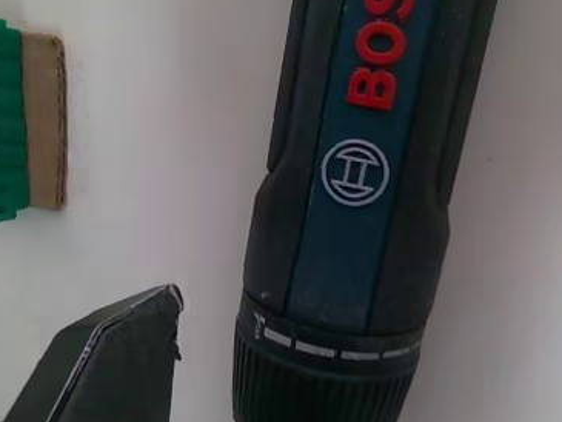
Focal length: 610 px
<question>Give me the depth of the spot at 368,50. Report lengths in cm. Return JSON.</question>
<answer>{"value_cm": 9.9}</answer>
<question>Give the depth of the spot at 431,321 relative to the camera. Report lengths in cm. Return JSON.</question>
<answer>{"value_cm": 12.9}</answer>
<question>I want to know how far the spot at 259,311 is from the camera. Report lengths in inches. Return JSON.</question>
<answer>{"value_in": 4.5}</answer>
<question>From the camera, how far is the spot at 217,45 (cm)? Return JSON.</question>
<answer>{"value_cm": 13.6}</answer>
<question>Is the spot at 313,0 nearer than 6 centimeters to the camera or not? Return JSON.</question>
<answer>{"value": false}</answer>
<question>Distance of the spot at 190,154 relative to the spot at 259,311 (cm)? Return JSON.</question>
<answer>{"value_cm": 4.6}</answer>
